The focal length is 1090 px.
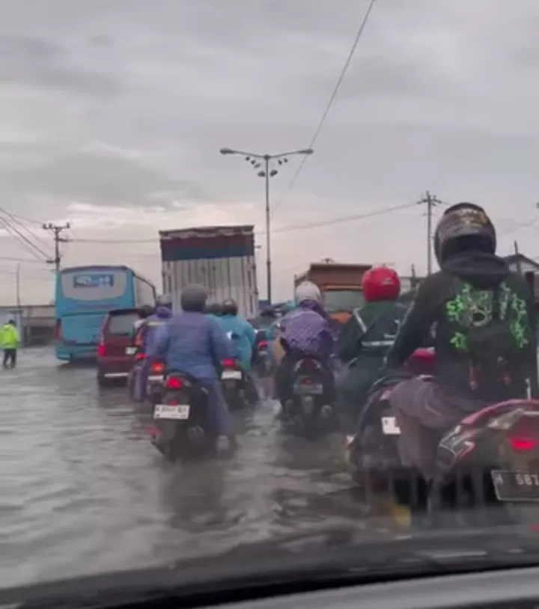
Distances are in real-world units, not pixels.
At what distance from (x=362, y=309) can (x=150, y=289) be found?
3186 cm

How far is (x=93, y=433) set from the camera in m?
11.9

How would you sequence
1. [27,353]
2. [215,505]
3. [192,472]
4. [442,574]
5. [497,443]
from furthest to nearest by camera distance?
[27,353]
[192,472]
[215,505]
[497,443]
[442,574]

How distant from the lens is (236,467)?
8883mm

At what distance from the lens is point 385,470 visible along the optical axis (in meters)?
6.17

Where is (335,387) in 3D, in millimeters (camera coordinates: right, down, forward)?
(492, 620, 8094)

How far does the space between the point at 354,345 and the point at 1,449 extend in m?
4.61

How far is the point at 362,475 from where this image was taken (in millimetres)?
6645

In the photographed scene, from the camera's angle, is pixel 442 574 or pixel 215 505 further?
pixel 215 505

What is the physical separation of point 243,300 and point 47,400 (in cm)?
931

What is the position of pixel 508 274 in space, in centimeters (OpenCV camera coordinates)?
(108, -13, 491)

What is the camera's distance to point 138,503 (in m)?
7.41

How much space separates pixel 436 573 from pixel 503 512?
7.16ft

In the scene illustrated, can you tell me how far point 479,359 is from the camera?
4867 mm

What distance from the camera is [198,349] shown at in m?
8.89

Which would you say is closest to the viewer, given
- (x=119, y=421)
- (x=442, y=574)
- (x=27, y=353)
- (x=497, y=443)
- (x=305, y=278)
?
(x=442, y=574)

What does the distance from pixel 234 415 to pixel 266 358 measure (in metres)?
1.27

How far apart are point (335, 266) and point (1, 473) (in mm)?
21667

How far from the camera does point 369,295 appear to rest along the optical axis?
7.68 m

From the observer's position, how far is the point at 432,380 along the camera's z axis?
5031 millimetres

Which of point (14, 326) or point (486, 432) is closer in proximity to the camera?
point (486, 432)

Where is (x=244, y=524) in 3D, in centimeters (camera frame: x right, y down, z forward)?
(-15, 132, 652)

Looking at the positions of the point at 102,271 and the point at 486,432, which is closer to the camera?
the point at 486,432
